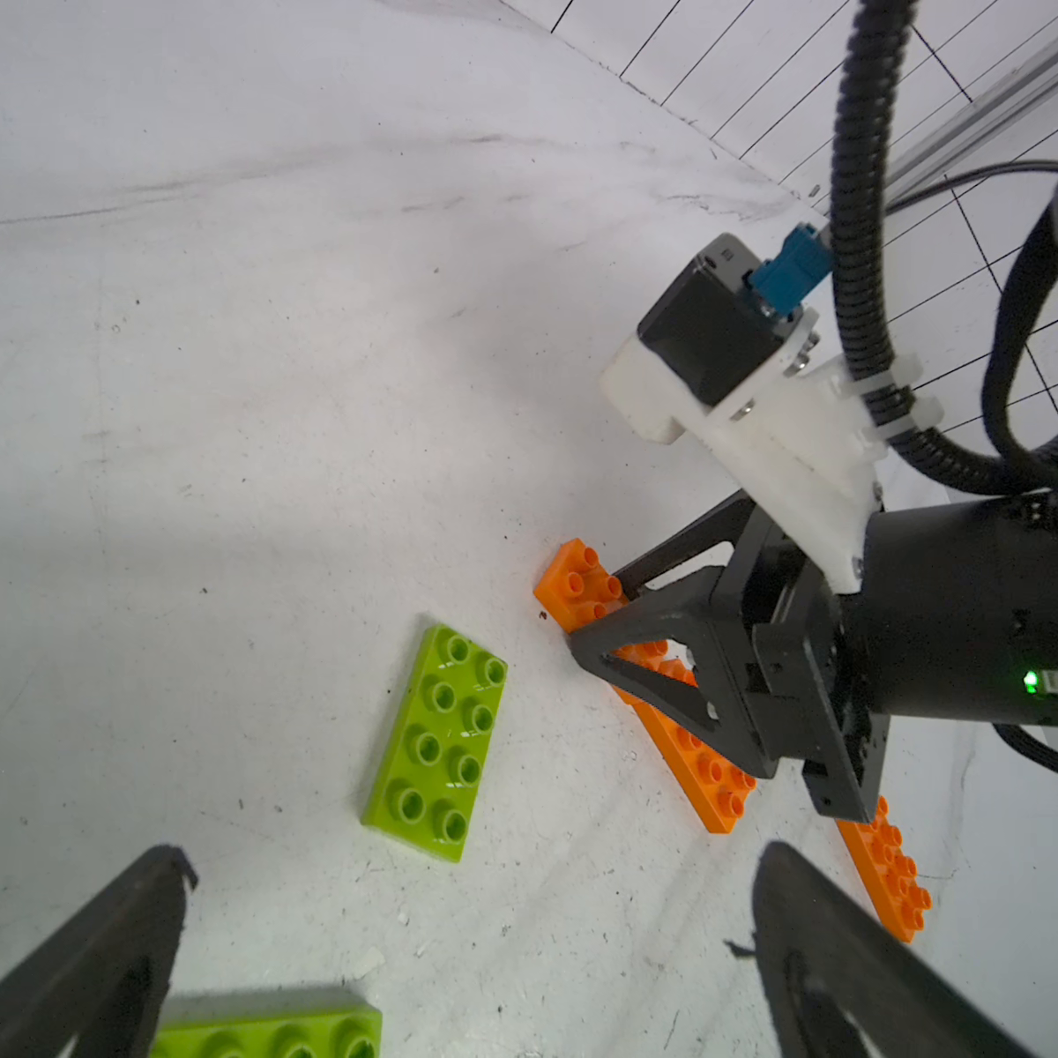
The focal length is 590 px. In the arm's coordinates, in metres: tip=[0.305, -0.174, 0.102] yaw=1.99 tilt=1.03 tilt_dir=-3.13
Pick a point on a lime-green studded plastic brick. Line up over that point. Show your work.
Lime-green studded plastic brick: pixel (448, 714)
Where the gripper would land: (265, 849)
Error right in the image ≈ 0.053 m
Error up in the image ≈ 0.037 m
Image right, in the arm's axes = (cos(yaw), sin(yaw)) = (cos(1.99), sin(1.99)) = (-0.407, 0.913)
Image up, in the arm's axes = (-sin(yaw), cos(yaw)) = (-0.913, -0.407)
Move = error right × image right + error up × image up = 0.053 × (-0.407, 0.913) + 0.037 × (-0.913, -0.407) = (-0.055, 0.033) m
Target = tip + move = (0.305, -0.174) + (-0.055, 0.033) = (0.250, -0.141) m
Distance to move = √((-0.055)² + 0.033²) = 0.064 m
Lined up before moving (within 0.02 m)? 0.064 ≥ 0.02, so no
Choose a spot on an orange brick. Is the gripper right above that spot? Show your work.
Orange brick: pixel (901, 897)
Where the gripper would land: (265, 849)
Error right in the image ≈ 0.330 m
Error up in the image ≈ -0.027 m
Image right, in the arm's axes = (cos(yaw), sin(yaw)) = (cos(1.99), sin(1.99)) = (-0.407, 0.913)
Image up, in the arm's axes = (-sin(yaw), cos(yaw)) = (-0.913, -0.407)
Move = error right × image right + error up × image up = 0.330 × (-0.407, 0.913) + (-0.027) × (-0.913, -0.407) = (-0.110, 0.312) m
Target = tip + move = (0.305, -0.174) + (-0.110, 0.312) = (0.195, 0.138) m
Distance to move = √((-0.110)² + 0.312²) = 0.331 m
Lined up (within 0.02 m)? 0.331 ≥ 0.02, so no
